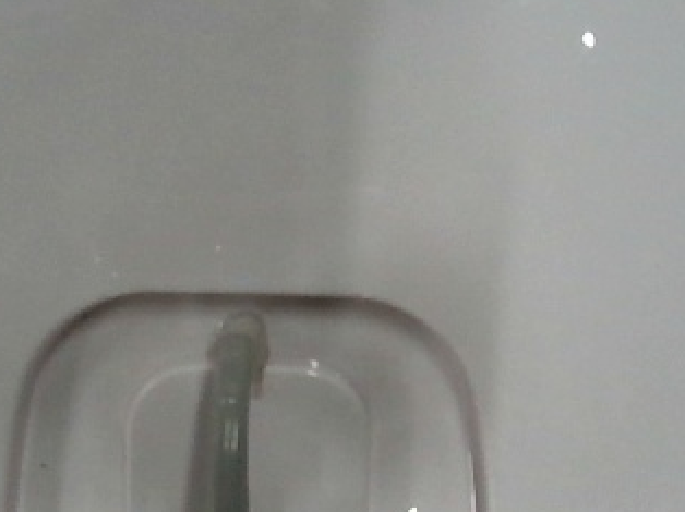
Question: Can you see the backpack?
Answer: no

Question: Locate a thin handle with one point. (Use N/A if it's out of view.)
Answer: <223, 443>

